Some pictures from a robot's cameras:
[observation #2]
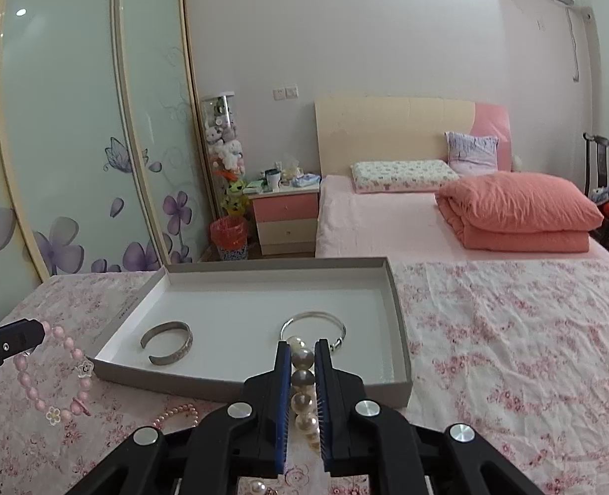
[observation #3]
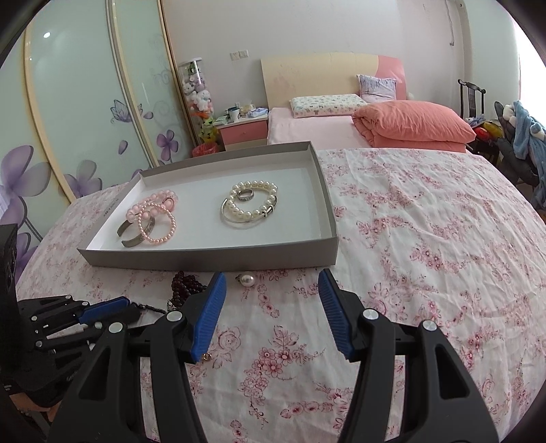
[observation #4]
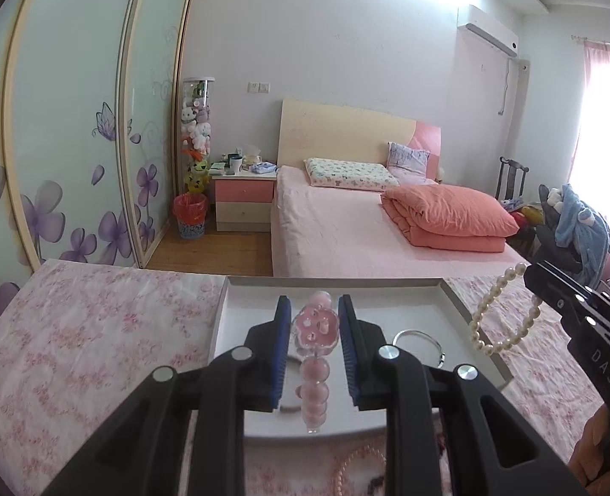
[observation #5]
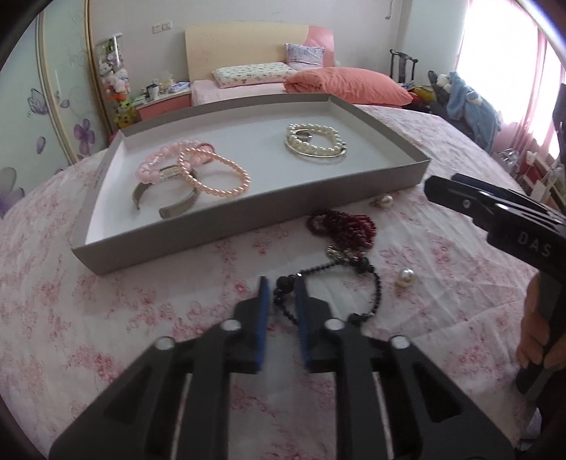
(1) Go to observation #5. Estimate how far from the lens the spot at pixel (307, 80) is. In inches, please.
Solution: About 41 inches
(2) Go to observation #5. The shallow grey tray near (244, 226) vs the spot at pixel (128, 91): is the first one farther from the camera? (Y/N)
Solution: N
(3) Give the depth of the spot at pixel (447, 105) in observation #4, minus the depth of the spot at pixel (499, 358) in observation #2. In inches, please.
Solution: 69 inches
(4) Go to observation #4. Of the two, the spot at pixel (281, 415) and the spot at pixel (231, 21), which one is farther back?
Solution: The spot at pixel (231, 21)
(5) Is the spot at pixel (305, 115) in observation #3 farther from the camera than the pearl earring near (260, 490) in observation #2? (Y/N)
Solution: Y
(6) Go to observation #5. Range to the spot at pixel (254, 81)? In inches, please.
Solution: About 55 inches
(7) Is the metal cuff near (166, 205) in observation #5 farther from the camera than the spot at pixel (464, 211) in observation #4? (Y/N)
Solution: N
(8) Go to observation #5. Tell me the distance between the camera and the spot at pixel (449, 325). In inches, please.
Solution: About 4 inches
